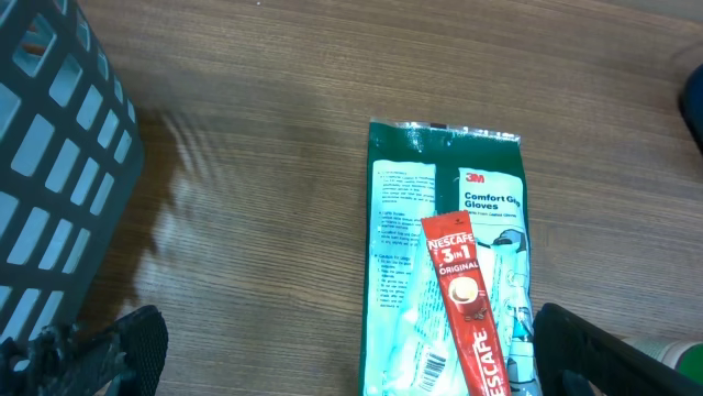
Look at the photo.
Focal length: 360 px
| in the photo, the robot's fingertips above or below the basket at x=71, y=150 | below |
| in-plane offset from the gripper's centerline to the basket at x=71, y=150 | 0.143 m left; 0.015 m up |
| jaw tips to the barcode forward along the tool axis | 0.084 m |
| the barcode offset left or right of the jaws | 0.052 m right |
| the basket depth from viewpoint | 0.181 m |
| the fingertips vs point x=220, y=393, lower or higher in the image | higher |
